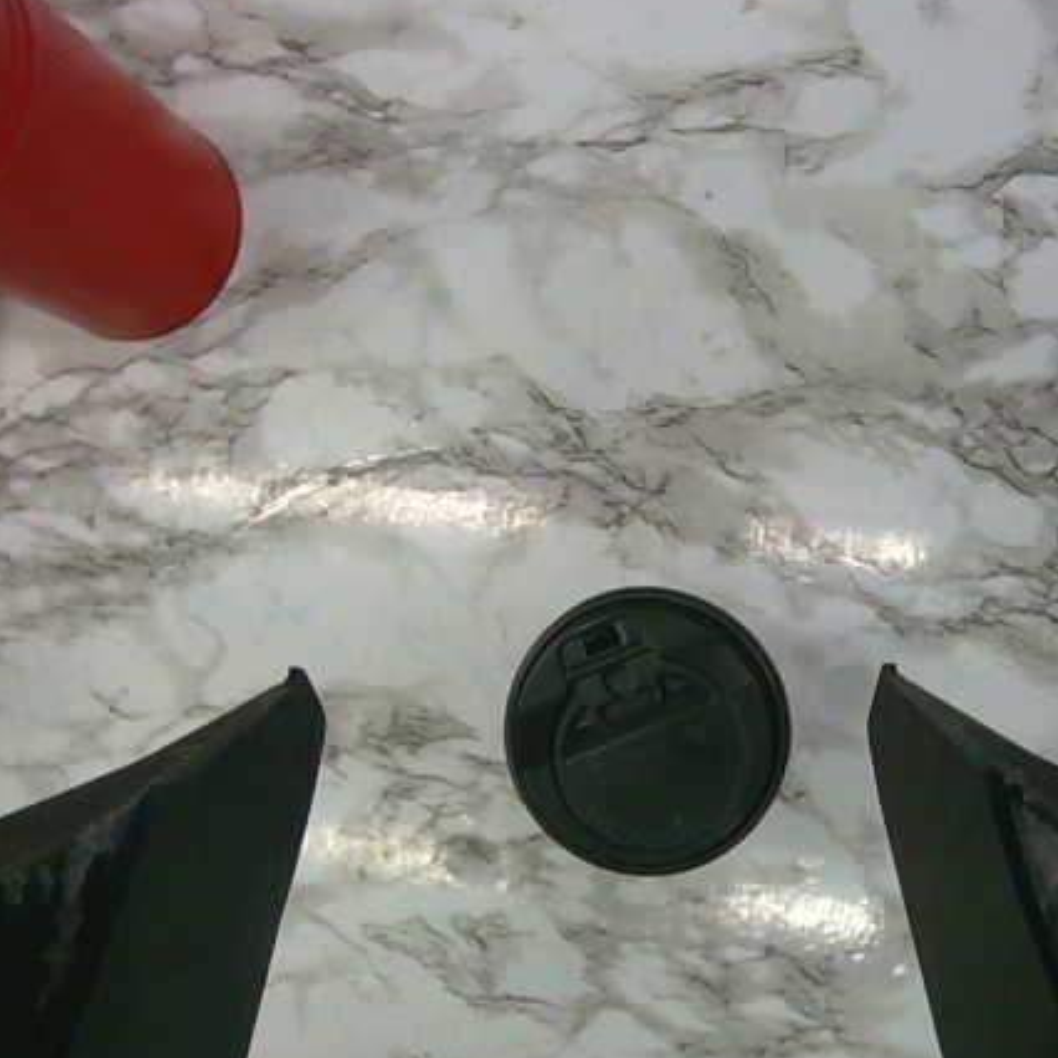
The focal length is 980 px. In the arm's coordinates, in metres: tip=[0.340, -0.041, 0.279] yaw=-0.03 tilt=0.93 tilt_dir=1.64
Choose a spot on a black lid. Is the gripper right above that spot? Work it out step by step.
Black lid: at (644, 716)
Going straight down, the gripper lands at: (678, 663)
Gap right in the image ≈ -0.012 m
Gap up in the image ≈ -0.015 m
Image right, in the arm's axes = (cos(yaw), sin(yaw)) = (cos(-0.03), sin(-0.03)) = (1.000, -0.030)
Image up, in the arm's axes = (-sin(yaw), cos(yaw)) = (0.030, 1.000)
Move = gap right × image right + gap up × image up = -0.012 × (1.000, -0.030) + (-0.015) × (0.030, 1.000) = (-0.012, -0.015) m
New position = tip + move = (0.340, -0.041) + (-0.012, -0.015) = (0.328, -0.056) m
Distance to move = √((-0.012)² + (-0.015)²) = 0.019 m
Lined up (within 0.02 m)? 0.019 < 0.02, so yes
